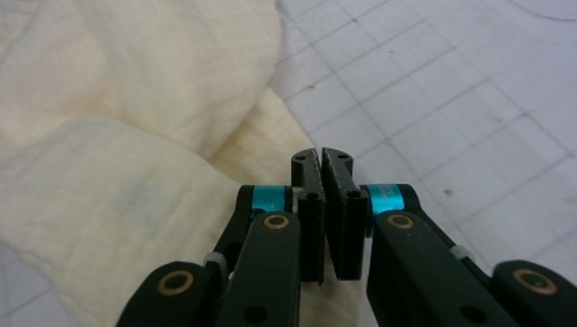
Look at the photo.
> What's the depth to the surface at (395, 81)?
0.125 m
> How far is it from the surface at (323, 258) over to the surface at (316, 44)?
0.100 m
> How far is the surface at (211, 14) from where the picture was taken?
0.139 m
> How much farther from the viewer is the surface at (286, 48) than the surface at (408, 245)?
0.079 m
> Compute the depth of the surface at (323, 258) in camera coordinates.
0.081 m
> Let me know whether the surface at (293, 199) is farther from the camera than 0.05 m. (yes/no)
yes
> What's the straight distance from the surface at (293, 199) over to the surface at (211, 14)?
0.105 m
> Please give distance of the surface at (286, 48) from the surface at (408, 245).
0.109 m
